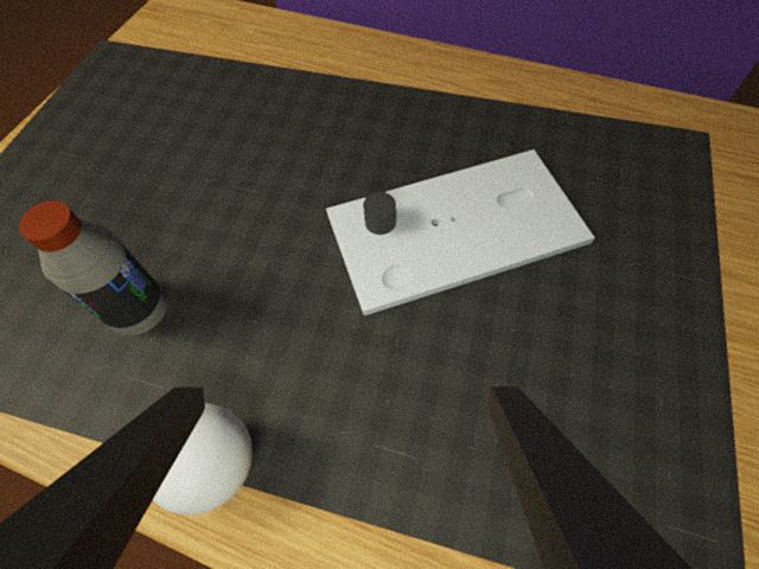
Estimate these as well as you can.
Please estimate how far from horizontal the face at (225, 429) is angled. 52 degrees
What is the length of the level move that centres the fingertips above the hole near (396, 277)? 16.3 centimeters
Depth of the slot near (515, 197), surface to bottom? 0.5 centimeters
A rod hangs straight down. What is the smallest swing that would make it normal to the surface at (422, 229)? 0 degrees
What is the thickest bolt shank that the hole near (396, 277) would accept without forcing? 2.5 centimeters
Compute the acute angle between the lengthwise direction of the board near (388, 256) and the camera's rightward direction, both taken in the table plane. 19 degrees
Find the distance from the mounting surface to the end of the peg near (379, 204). 2.4 centimeters
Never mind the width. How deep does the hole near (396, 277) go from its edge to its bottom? 0.4 centimeters
